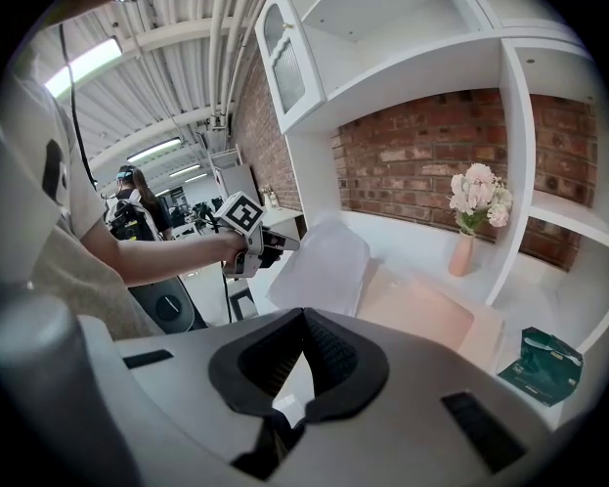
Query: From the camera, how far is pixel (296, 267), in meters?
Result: approx. 0.362 m
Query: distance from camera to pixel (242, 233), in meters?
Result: approx. 0.258 m
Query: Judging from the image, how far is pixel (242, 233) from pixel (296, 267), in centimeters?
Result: approx. 16.0 cm
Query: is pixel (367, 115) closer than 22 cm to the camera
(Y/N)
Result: N
